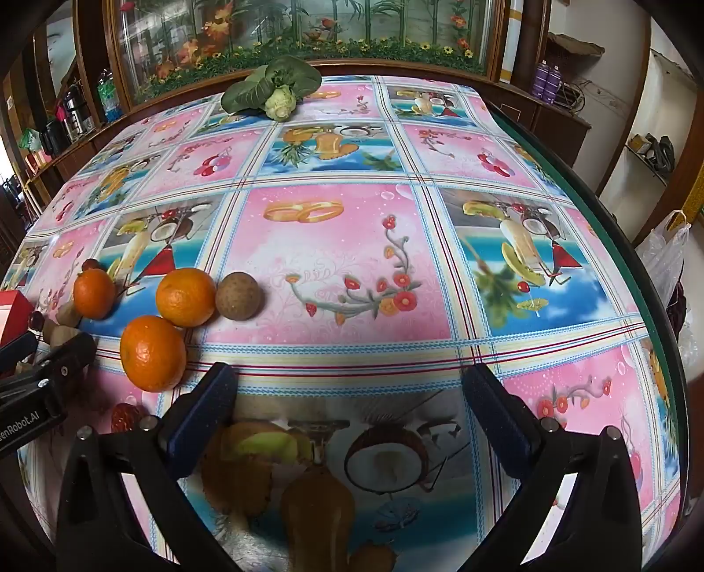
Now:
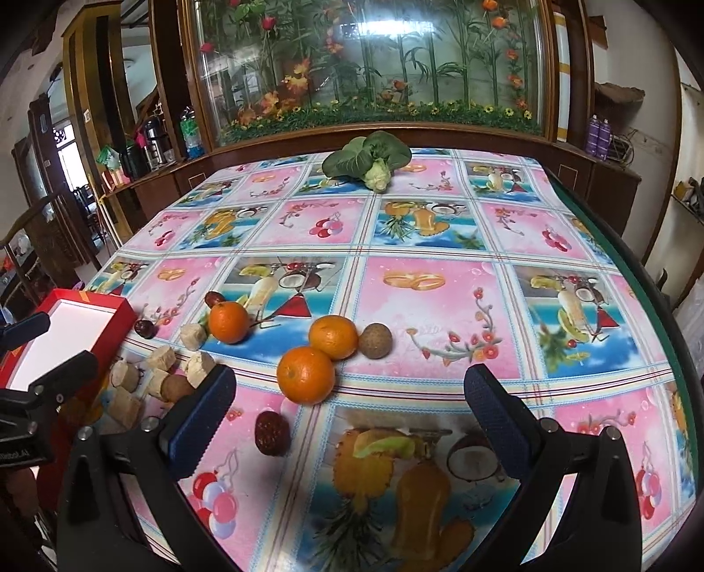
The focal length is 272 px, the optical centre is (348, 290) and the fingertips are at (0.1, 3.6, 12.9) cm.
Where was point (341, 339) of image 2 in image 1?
[187, 301]
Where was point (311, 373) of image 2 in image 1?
[149, 351]
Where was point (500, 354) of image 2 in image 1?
[419, 304]
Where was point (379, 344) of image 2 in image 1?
[237, 302]
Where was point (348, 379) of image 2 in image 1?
[209, 352]
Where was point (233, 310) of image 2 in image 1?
[93, 279]
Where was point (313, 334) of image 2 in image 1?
[158, 297]
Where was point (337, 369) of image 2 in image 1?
[197, 339]
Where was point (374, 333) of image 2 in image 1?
[229, 287]
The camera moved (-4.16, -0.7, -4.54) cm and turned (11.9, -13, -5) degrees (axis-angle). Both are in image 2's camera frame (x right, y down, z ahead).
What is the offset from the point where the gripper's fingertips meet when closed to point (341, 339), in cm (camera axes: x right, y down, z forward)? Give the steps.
In image 1: (187, 301)
Lens distortion: too large to triangulate
Depth ≈ 15.6 cm
Right of the camera = (x - centre x) · depth / focal length = (341 - 348) · 15.6 / 272 = -0.4 cm
Down from the camera = (y - centre y) · depth / focal length = (339 - 290) · 15.6 / 272 = 2.8 cm
From the fingertips = (right, down, depth) - fingertips = (-0.4, 2.8, 15.6) - (0.1, 3.6, 12.9) = (-0.5, -0.8, 2.7) cm
Between the fingers? no
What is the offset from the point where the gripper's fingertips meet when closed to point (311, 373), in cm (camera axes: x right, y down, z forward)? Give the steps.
In image 1: (149, 351)
Lens distortion: too large to triangulate
Depth ≈ 13.6 cm
Right of the camera ≈ -2.0 cm
Down from the camera ≈ 4.4 cm
From the fingertips = (right, down, depth) - fingertips = (-2.0, 4.4, 13.6) - (0.1, 3.6, 12.9) = (-2.1, 0.8, 0.7) cm
Between the fingers? maybe
